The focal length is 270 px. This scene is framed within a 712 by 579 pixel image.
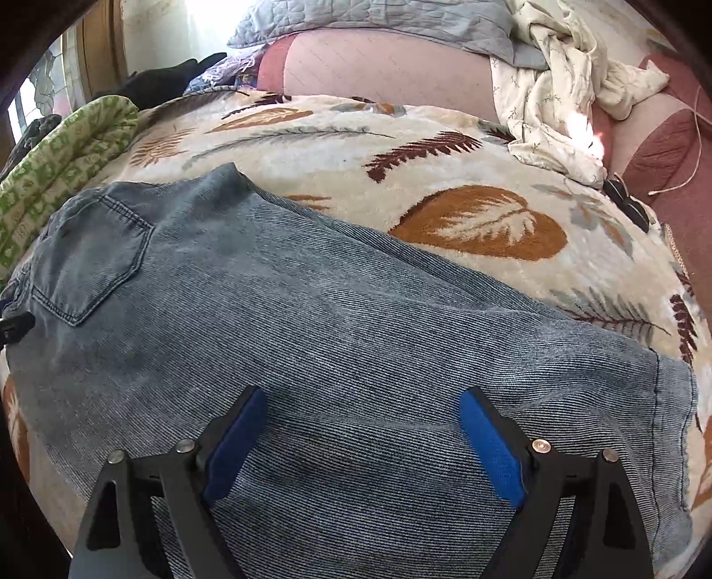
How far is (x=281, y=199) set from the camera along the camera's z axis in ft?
0.624

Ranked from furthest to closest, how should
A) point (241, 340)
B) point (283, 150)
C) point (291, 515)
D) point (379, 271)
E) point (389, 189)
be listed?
point (283, 150), point (389, 189), point (379, 271), point (241, 340), point (291, 515)

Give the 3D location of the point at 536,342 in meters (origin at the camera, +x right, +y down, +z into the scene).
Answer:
(0.094, 0.016, 0.124)

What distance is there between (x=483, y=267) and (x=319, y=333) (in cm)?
12.2

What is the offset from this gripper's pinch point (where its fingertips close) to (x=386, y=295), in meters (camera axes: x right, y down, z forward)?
(0.013, -0.045, 0.011)

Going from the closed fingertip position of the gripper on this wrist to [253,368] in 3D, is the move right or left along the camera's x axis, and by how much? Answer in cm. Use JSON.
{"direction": "left", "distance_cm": 4.6}

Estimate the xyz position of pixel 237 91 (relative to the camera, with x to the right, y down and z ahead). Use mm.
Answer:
(-259, -469, 394)

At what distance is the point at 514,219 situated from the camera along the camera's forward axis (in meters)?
0.209

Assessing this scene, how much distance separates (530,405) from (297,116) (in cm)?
45.8

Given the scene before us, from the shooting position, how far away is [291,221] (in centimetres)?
16.8

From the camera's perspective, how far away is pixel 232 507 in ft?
0.253

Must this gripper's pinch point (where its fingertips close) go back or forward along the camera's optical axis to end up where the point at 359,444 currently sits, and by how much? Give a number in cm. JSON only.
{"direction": "back", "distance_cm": 3.2}

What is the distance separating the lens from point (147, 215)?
165 mm

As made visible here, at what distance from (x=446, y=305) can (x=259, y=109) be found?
50.5 cm

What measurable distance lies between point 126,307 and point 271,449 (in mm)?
114

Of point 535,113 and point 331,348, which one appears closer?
point 331,348

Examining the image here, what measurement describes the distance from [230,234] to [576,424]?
8.66 inches

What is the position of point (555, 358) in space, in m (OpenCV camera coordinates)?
(0.102, 0.024, 0.114)

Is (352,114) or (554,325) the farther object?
(352,114)

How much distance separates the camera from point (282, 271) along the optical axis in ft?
0.470

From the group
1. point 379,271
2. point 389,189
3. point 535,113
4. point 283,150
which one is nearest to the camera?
point 379,271

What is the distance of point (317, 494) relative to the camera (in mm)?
86

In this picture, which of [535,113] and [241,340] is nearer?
[241,340]

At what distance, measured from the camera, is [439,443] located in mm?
98

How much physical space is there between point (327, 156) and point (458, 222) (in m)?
0.155

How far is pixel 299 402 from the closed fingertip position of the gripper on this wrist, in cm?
3.5

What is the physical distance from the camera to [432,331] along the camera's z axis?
0.129 metres
